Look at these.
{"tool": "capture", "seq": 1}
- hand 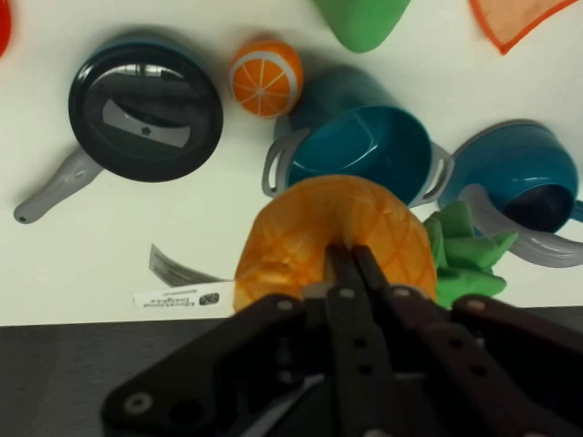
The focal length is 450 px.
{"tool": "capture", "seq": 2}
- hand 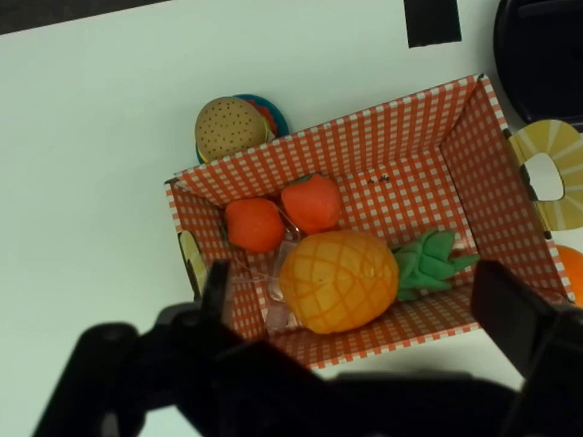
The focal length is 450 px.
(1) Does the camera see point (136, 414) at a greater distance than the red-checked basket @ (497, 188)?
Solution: no
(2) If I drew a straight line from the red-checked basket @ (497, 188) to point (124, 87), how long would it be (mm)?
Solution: 391 millimetres
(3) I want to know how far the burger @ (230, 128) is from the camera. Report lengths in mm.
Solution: 396 millimetres
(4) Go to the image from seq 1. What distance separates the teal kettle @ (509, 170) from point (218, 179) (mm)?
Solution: 264 millimetres
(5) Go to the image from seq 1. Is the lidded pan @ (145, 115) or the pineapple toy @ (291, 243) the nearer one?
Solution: the pineapple toy
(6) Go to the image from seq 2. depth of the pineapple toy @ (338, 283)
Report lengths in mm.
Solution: 353 millimetres
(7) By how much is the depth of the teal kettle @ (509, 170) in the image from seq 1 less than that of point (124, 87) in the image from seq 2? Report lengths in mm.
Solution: 75 millimetres
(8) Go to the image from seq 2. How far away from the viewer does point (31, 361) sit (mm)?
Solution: 469 millimetres
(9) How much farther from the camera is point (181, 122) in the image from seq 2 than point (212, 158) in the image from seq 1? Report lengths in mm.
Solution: 75 millimetres
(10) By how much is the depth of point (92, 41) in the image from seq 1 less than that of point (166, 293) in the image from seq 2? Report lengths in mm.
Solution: 139 millimetres
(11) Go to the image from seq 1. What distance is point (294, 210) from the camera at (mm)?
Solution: 177 millimetres
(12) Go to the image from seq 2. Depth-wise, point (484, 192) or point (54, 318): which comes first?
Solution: point (484, 192)
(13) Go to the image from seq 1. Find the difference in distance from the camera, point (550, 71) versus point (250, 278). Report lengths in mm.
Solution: 245 millimetres
